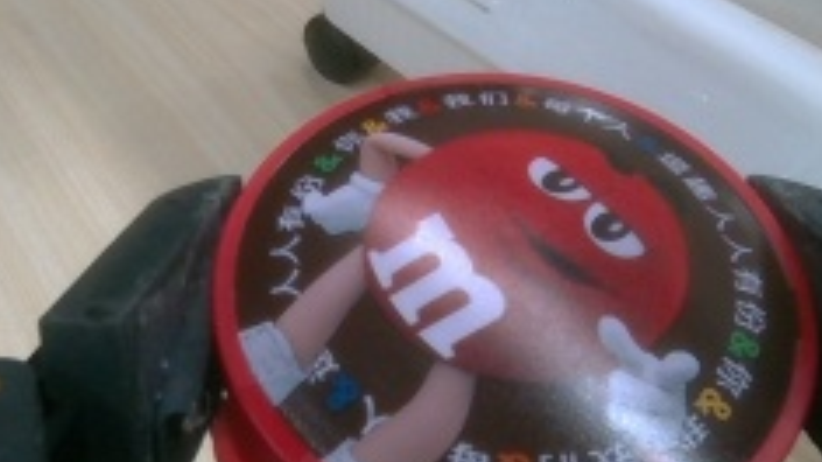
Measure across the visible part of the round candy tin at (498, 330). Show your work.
Real size ≈ 6.3 cm
Endpoints: (218, 330), (813, 330)
Size in pixels = 813 - 218 = 595 px
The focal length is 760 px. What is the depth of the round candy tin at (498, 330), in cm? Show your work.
Depth = focal length · real size / size in pixels = 760 · 6.3 / 595 = 8.0 cm
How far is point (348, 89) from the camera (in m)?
0.37
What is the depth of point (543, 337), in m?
0.08
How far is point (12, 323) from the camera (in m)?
0.26
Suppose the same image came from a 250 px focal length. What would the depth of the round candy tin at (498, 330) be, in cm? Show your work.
Depth = focal length · real size / size in pixels = 250 · 6.3 / 595 = 2.6 cm
